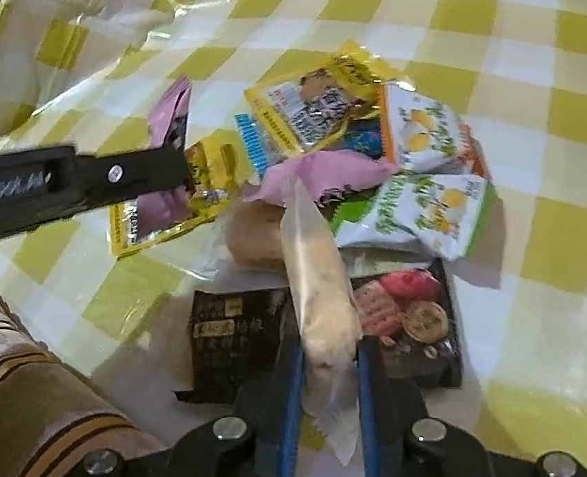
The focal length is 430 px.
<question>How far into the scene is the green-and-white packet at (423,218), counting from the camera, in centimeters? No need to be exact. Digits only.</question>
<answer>19</answer>
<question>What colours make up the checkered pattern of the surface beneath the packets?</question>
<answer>The checkered surface is yellow-green and white.</answer>
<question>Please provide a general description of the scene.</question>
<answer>A pile of assorted small packets and wrappers lies on a checkered surface. Dark gripper parts are visible at the left and bottom edges of the view, and a striped object appears in the lower left corner.</answer>
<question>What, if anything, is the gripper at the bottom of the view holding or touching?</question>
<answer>The gripper is holding a translucent wrapper with pale beige contents.</answer>
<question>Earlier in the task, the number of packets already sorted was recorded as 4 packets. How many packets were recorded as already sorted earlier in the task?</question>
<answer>The number recorded as already sorted was 4 packets.</answer>
